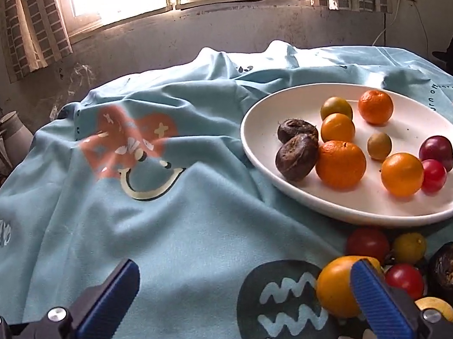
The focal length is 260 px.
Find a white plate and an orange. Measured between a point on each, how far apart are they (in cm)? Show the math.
White plate: pixel (413, 122), depth ~ 28.4 cm
Orange: pixel (341, 164), depth ~ 19.9 cm
Difference in the image plane ~ 15.7 cm
Depth difference = 28.4 - 19.9 = 8.5 cm
Straight-line distance = sqrt(difference in the image plane**2 + depth difference**2) = sqrt(15.7**2 + 8.5**2) = 17.9 cm
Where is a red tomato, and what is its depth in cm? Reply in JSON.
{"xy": [403, 275], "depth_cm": 13.4}
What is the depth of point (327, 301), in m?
0.13
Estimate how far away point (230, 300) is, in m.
0.16
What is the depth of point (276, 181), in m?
0.19
